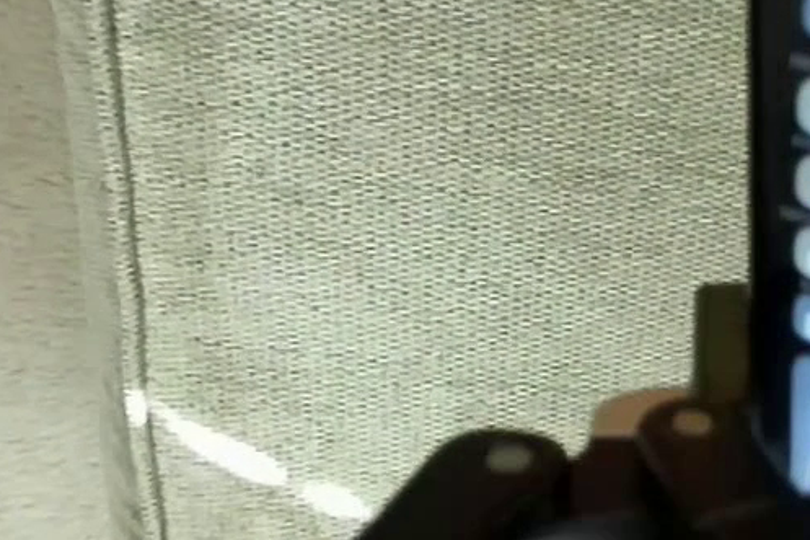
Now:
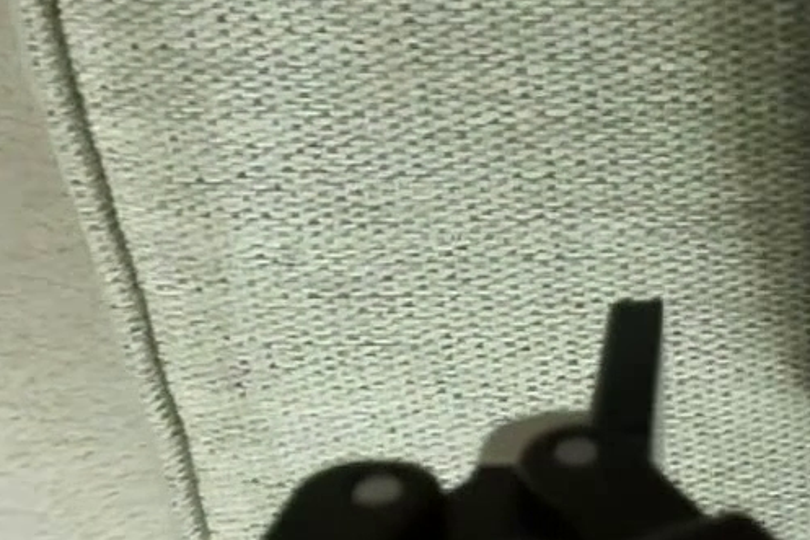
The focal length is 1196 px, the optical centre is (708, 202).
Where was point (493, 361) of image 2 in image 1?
[402, 263]
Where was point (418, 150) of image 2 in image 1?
[373, 102]
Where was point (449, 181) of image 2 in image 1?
[392, 127]
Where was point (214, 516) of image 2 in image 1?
[155, 364]
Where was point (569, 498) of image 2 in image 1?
on the gripper
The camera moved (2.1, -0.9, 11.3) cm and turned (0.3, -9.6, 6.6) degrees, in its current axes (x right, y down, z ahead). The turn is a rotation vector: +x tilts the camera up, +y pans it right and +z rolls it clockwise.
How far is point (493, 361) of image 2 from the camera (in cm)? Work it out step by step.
Match in image 1: (402, 263)
Lens distortion: small
Corrected for the turn = (402, 263) rotated by (-0.3, 9.6, -6.6) degrees = (617, 290)
Disparity in x = 617 - 493 = 124 px
Pixels from centre = 617 - 708 = -91 px
Depth = (focal length × move right - pixels from centre × move ahead) / disparity = (1196 × 2.1 - (-91) × 11.3) / 124 = (2511.6 - (-1028.3)) / 124 = 3539.9 / 124 = 28.5 cm
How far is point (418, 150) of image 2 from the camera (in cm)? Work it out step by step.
Match in image 1: (373, 102)
Lens distortion: small
Corrected for the turn = (373, 102) rotated by (-0.3, 9.6, -6.6) degrees = (572, 138)
Disparity in x = 572 - 418 = 154 px
Pixels from centre = 572 - 708 = -136 px
Depth = (focal length × move right - pixels from centre × move ahead) / disparity = (1196 × 2.1 - (-136) × 11.3) / 154 = (2511.6 - (-1536.8)) / 154 = 4048.4 / 154 = 26.3 cm
